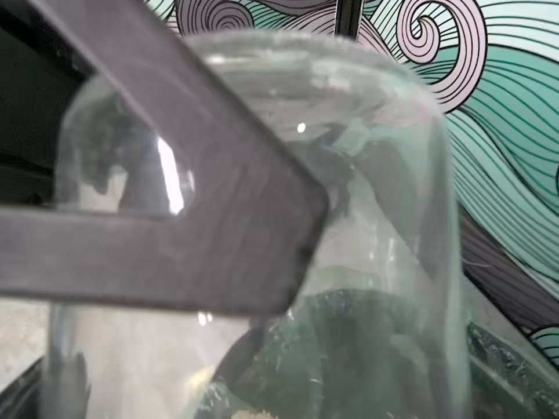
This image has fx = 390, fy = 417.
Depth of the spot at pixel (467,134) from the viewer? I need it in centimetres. 53.7
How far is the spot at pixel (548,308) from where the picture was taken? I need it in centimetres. 50.8
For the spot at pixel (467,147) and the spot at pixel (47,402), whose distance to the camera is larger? spot at pixel (467,147)
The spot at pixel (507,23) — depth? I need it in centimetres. 44.6
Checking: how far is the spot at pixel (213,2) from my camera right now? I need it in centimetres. 55.9
